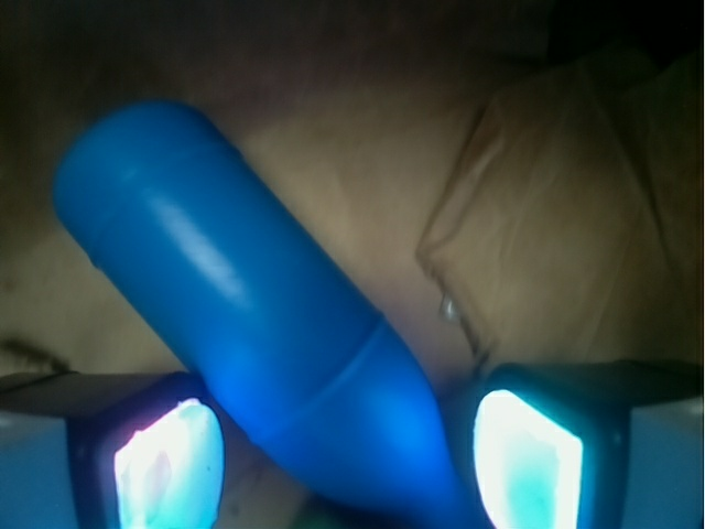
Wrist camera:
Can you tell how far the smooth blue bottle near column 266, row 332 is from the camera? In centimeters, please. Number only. 6.5
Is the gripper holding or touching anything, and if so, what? Not clearly; something blue lies between its fingers.
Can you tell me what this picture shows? A smooth blue bottle-like object lies on a creased brown surface, with two brightly lit gripper fingers at the bottom corners of the view.
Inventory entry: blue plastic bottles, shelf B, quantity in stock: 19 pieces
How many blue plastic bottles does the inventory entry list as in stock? The entry lists 19 pieces in stock.
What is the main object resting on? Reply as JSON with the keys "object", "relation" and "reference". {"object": "blue bottle-like object", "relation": "on", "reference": "creased brown surface"}
